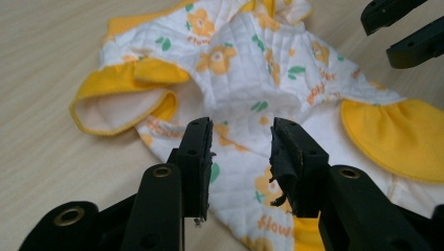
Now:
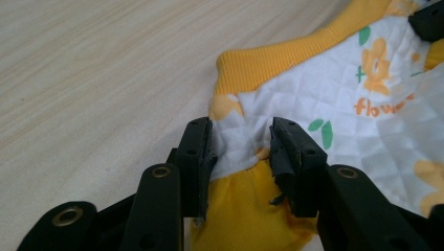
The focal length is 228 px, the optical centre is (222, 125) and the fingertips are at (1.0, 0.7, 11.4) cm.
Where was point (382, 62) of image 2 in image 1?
[207, 22]
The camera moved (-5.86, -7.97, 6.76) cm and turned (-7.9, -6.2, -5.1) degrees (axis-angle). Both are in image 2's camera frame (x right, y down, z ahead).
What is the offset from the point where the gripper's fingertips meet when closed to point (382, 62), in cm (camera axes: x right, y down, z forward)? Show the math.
Match in image 1: (207, 22)
Lens distortion: small
Corrected for the turn = (207, 22) rotated by (7.9, 6.2, 5.1) degrees = (243, -19)
Shift in x = 243 - 382 = -139 px
Pixels from centre = 243 - 222 = 21 px
Depth = (focal length * move right - pixels from centre * move ahead) / shift = (228 * (-5.86) - 21 * 6.76) / (-139) = (-1336.08 - 141.96) / (-139) = -1478.04 / (-139) = 10.6 cm
Right of the camera ≈ 7.6 cm
Down from the camera ≈ -3.0 cm
From the fingertips = (right, down, depth) - fingertips = (7.6, -3.0, 10.6) - (1.0, 0.7, 11.4) = (6.6, -3.7, -0.8) cm
If I closed now, would that point be between the fingertips? no
